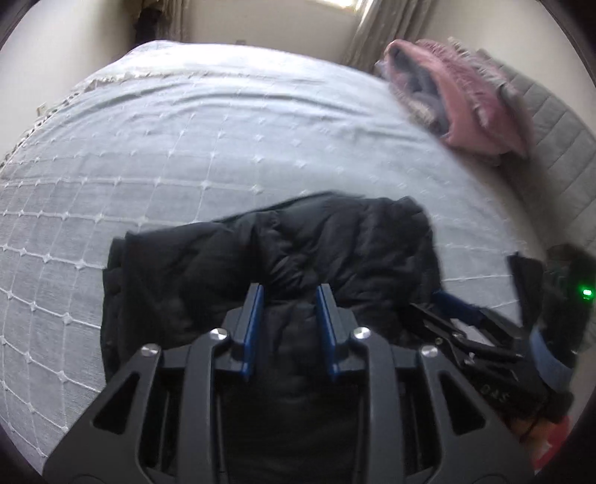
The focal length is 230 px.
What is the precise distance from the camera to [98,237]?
0.22 metres

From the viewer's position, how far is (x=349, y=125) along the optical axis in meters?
0.52

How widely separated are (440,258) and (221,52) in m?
1.20

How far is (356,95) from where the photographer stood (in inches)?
28.35

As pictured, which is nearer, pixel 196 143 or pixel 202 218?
pixel 202 218

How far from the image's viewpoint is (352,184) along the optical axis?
1.230 feet

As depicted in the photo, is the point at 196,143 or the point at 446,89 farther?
the point at 446,89

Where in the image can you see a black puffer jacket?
(283, 252)

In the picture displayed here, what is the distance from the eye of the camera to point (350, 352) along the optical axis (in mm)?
72

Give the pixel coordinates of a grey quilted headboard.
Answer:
(559,148)

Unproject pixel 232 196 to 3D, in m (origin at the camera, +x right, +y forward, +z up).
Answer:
(-0.075, 0.299, 0.053)

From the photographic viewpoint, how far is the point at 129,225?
0.24 m

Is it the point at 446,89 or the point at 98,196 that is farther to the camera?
the point at 446,89

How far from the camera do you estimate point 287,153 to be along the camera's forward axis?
385 mm

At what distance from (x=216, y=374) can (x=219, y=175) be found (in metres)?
0.30

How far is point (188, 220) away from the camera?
0.26 m

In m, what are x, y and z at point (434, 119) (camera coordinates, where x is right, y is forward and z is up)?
(0.585, 0.689, 0.466)

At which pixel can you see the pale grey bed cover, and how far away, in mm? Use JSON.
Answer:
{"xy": [186, 142], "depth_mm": 351}

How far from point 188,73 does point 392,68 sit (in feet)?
3.09

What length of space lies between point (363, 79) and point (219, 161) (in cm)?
108.7
